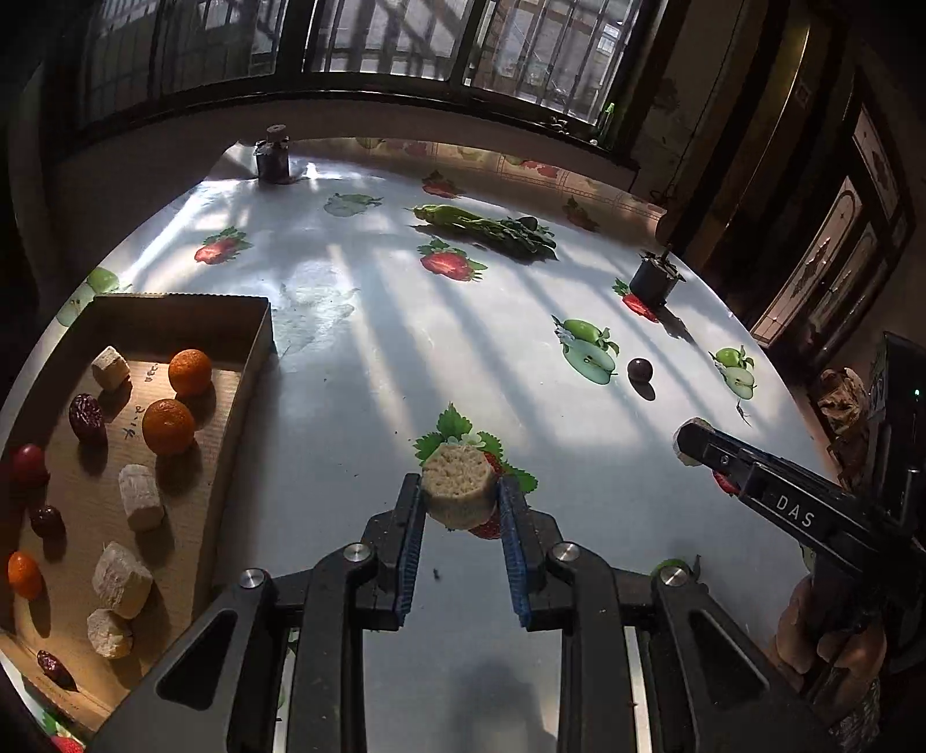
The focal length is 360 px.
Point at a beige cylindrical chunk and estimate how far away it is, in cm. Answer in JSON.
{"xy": [458, 483], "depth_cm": 11.0}
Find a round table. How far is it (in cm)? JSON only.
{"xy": [370, 370], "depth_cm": 25.0}
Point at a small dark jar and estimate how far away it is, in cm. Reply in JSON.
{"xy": [273, 156], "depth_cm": 42.5}
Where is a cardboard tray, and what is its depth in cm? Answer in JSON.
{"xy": [254, 347], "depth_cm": 19.7}
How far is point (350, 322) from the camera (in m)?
0.277
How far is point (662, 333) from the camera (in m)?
0.401
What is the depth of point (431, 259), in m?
0.368
